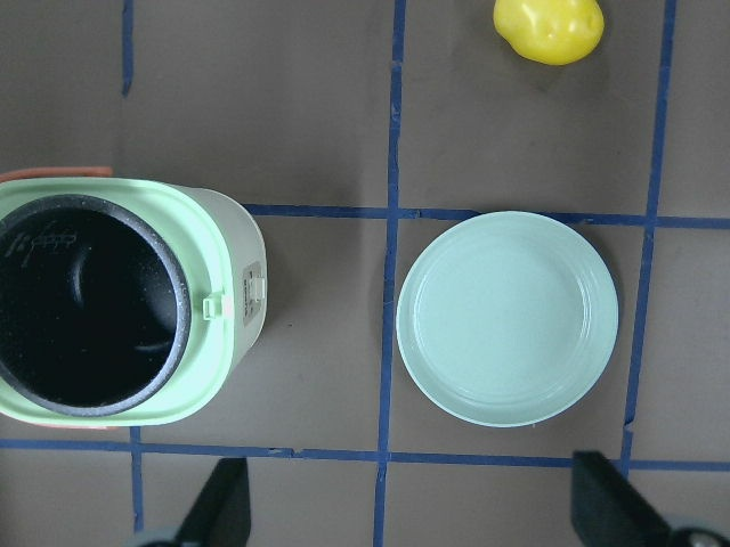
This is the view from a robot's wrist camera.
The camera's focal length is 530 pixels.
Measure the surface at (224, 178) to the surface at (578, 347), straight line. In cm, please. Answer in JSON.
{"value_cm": 36.7}
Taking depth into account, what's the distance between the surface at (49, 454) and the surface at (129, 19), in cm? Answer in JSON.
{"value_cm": 42.8}
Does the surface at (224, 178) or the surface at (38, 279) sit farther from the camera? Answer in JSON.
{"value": "surface at (224, 178)"}
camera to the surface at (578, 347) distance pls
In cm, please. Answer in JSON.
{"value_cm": 49.4}
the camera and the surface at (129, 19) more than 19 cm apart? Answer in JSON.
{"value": true}
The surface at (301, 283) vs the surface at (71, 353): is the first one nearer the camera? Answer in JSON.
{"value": false}
